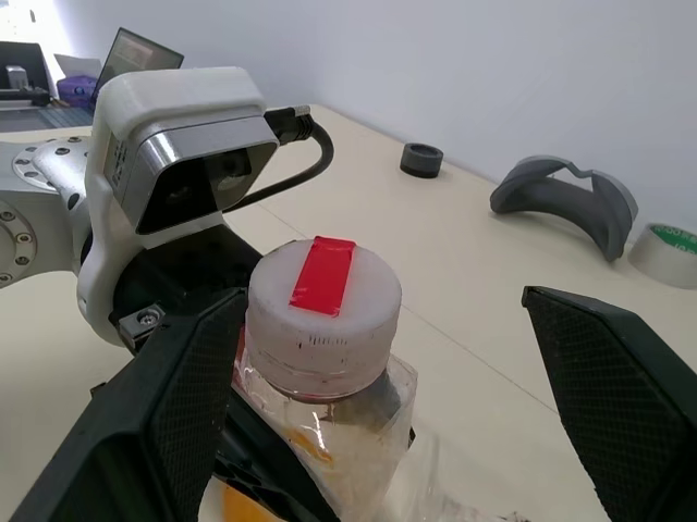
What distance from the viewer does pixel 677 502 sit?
0.199 feet

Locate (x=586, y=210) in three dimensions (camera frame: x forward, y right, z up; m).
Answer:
(0.540, 0.308, 0.066)

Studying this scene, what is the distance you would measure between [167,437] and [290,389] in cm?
4.7

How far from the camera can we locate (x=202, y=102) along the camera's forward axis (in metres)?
0.112

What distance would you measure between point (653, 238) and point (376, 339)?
551 millimetres

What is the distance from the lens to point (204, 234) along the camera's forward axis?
0.524 ft

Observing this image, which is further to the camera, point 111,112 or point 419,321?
point 419,321

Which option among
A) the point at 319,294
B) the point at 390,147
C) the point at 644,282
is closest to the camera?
the point at 319,294

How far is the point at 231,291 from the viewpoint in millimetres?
91

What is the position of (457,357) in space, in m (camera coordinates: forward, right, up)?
(0.345, 0.092, -0.077)

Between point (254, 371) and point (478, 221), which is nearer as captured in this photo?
point (254, 371)

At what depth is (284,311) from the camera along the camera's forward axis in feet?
0.333

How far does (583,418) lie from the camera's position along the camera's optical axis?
7.9cm

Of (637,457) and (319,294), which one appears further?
(319,294)

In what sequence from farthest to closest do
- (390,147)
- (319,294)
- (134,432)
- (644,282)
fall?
(390,147) → (644,282) → (319,294) → (134,432)

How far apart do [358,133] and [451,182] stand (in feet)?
0.733

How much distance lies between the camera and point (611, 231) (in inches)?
20.03

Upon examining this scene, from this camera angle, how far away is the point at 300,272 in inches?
4.50

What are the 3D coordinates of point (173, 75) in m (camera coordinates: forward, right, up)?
(0.112, -0.045, 0.049)

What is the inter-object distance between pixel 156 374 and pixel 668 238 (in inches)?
24.59

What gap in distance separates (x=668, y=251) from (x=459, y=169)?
32.6 cm

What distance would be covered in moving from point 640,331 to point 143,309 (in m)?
0.134

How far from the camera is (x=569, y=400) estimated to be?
0.084 meters
